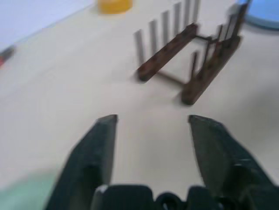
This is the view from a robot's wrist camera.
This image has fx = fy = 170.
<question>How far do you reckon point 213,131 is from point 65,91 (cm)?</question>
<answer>roughly 29.1 centimetres</answer>
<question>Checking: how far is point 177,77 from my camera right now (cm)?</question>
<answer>roughly 29.9 centimetres</answer>
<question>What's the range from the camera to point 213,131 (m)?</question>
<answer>roughly 0.078 metres</answer>
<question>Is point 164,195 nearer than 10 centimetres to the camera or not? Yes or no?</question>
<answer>yes</answer>
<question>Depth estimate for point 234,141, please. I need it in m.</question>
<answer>roughly 0.072 metres</answer>
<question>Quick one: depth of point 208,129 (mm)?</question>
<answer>roughly 81 millimetres</answer>
